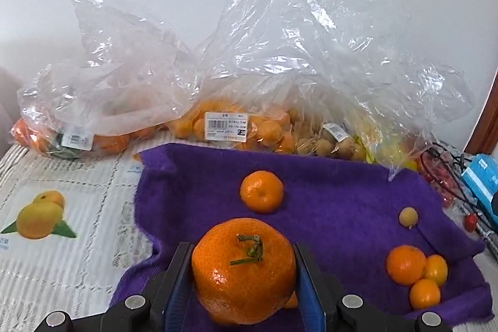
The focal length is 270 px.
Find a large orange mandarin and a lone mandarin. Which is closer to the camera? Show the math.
Large orange mandarin: pixel (244, 270), depth ≈ 9.1 cm
Lone mandarin: pixel (262, 191), depth ≈ 25.3 cm
Depths: 9.1 < 25.3
Answer: large orange mandarin
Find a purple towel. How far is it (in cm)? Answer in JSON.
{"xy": [337, 191], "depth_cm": 31.8}
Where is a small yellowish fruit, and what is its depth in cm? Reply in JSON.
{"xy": [408, 217], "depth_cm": 28.1}
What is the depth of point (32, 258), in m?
0.182
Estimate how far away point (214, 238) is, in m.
0.102
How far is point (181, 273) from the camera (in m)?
0.091
